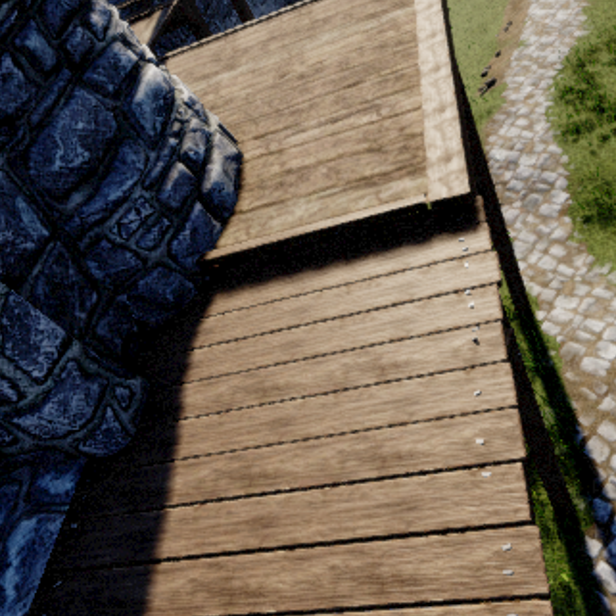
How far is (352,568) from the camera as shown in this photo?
3.27 metres

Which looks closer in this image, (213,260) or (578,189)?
(213,260)

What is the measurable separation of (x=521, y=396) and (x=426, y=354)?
8.89 ft

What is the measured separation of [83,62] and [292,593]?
4.22 metres

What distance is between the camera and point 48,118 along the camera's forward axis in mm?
4511

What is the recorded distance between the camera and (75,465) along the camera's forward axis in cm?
452

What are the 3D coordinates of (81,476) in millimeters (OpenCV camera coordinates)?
(-1548, 1134, 4522)

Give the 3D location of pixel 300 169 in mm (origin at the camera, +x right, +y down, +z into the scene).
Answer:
(-59, -1300, 5586)

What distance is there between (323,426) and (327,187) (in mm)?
2249

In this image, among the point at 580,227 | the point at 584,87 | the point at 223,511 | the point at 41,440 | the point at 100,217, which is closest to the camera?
the point at 223,511

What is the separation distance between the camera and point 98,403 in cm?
440

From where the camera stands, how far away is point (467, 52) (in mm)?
18534

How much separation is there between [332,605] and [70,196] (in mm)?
3318

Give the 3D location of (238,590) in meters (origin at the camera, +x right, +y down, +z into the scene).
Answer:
(-0.35, 1.47, 3.48)

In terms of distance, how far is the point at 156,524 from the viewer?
3983 mm

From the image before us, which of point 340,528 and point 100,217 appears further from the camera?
point 100,217

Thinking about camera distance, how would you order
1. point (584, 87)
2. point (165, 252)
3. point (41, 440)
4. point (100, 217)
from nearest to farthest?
1. point (41, 440)
2. point (100, 217)
3. point (165, 252)
4. point (584, 87)

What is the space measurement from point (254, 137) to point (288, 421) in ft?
11.5

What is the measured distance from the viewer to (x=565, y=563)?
26.5 feet

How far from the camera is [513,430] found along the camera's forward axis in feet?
10.9

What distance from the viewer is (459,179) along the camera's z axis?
14.8 ft

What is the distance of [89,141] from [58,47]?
2.53 feet

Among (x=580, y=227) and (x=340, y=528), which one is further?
(x=580, y=227)
